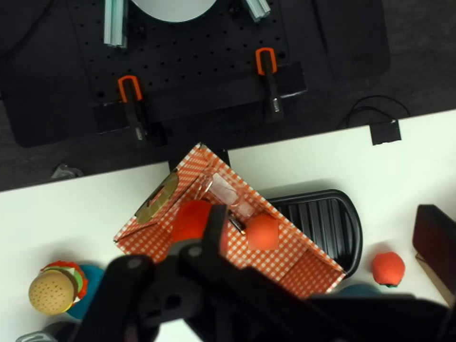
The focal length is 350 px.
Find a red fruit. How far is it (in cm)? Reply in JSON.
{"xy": [387, 264], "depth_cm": 56.6}
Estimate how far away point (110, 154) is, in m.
1.370
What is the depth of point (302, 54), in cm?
54.6
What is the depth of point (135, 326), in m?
0.086
